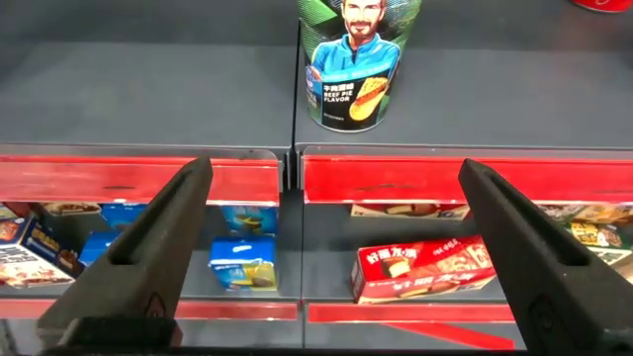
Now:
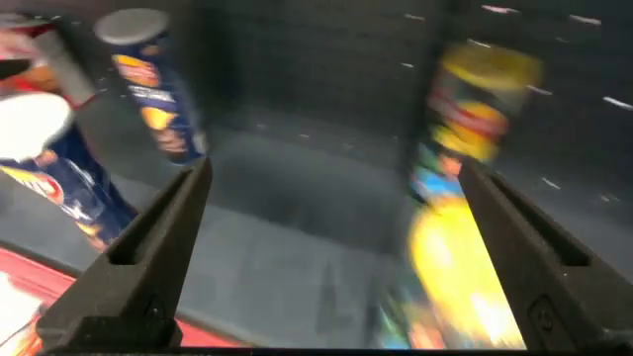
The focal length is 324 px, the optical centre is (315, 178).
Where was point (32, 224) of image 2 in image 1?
out of view
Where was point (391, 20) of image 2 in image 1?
out of view
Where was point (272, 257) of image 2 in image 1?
[157, 72]
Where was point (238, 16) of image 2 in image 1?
out of view
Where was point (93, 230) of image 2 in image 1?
out of view
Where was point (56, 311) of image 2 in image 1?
on the gripper
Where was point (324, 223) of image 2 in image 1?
[218, 32]
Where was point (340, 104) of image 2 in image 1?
out of view
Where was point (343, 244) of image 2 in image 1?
[246, 43]
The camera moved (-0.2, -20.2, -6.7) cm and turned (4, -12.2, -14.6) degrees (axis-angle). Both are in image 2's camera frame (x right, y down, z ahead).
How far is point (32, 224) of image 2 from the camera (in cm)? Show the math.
Same point in image 1: out of view, so can't triangulate
Estimated depth: about 42.9 cm
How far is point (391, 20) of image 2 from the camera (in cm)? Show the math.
Same point in image 1: out of view, so can't triangulate
Estimated depth: about 35.4 cm
